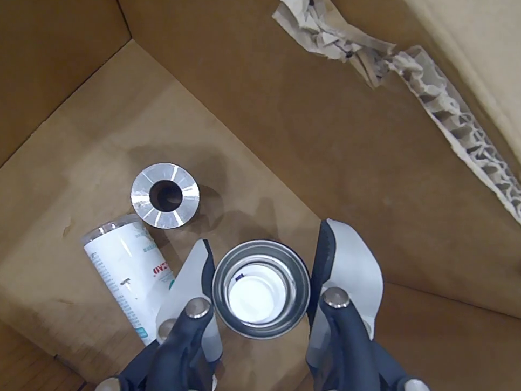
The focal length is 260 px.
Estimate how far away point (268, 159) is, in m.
0.206
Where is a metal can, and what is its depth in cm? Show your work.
Location: (260, 294)
Edge pixels: (261, 239), (261, 338)
Size in the image = 338 - 239 = 99 px
Physical size ≈ 3.9 cm
Distance = focal length * physical size / size in the image = 260 * 3.9 / 99 = 10.2 cm
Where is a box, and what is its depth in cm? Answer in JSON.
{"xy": [87, 66], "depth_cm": 17.7}
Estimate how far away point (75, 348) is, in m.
0.192
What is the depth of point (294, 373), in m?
0.234
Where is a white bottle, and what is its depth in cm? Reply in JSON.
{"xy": [128, 260], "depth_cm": 17.0}
